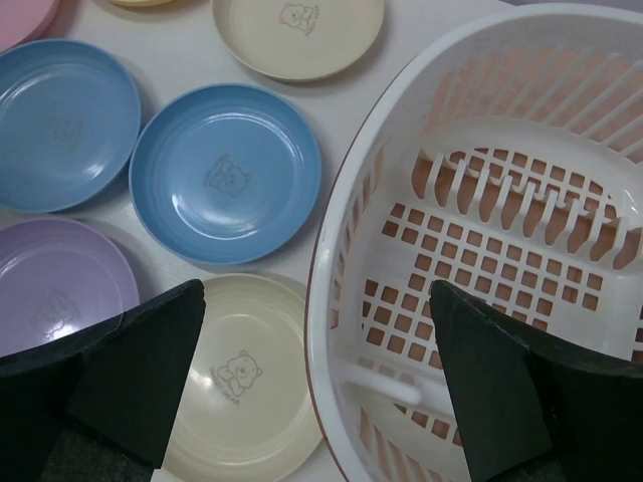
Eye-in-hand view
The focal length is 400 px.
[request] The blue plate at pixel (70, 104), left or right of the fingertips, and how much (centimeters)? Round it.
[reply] left by 29
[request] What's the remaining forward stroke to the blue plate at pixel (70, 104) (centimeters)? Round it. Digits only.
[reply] 32
